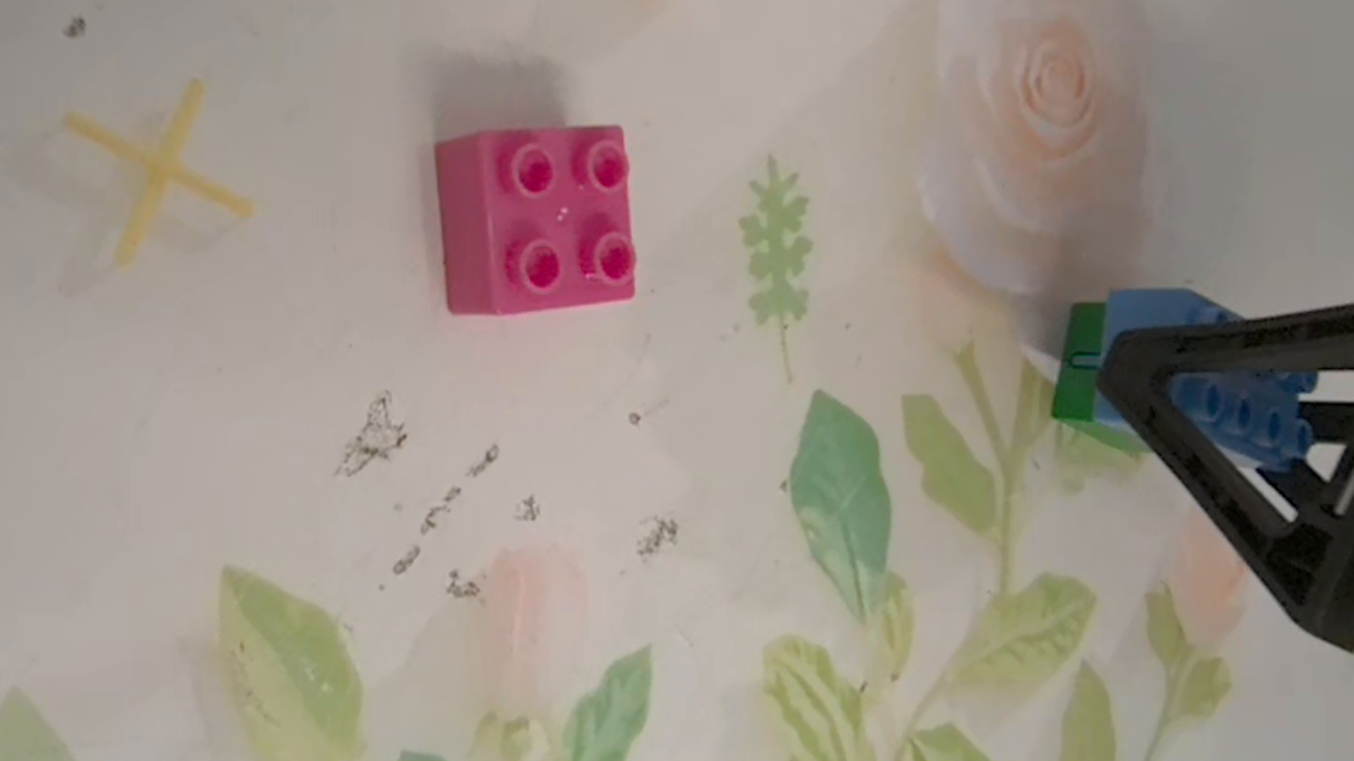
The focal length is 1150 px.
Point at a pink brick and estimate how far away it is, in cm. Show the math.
Position in the image: (533, 222)
Opposite edges: (439, 226), (631, 215)
Apparent size = √((631 − 439)² + (226 − 215)²) = 192 px
Real size ≈ 3.7 cm
Distance = focal length × real size / apparent size = 1150 × 3.7 / 192 = 22.2 cm
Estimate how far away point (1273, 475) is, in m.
0.283
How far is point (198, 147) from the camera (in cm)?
19.8
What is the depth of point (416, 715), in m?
0.219
